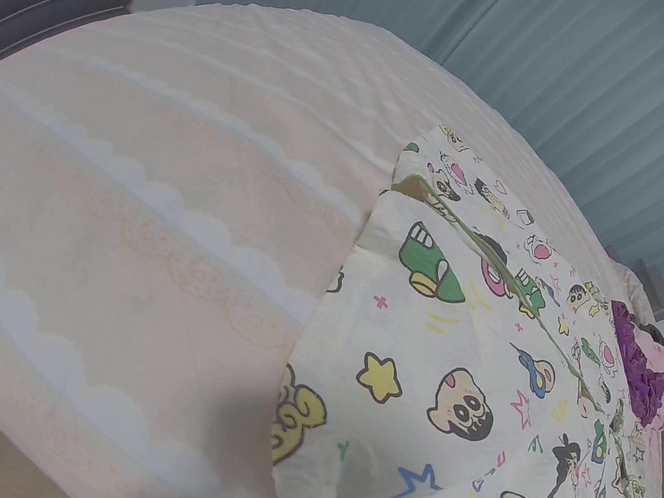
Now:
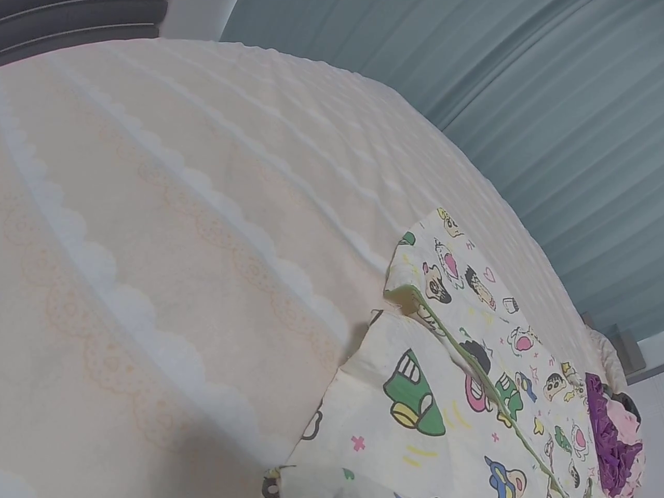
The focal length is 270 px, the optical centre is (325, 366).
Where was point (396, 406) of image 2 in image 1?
[414, 276]
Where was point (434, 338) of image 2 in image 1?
[445, 222]
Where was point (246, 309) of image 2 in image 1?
[264, 194]
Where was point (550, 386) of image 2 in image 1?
[573, 297]
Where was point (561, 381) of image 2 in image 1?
[584, 293]
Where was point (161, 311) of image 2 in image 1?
[188, 197]
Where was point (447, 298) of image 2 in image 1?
[456, 197]
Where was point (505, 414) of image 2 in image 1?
[527, 306]
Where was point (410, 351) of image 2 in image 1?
[421, 223]
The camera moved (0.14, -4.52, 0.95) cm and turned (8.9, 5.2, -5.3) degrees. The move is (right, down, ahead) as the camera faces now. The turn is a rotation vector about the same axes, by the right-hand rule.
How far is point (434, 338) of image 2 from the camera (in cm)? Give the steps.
In image 1: (445, 222)
Lens distortion: too large to triangulate
Estimated depth ≈ 17.2 cm
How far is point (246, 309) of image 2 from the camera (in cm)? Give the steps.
In image 1: (264, 194)
Lens distortion: too large to triangulate
Estimated depth ≈ 12.1 cm
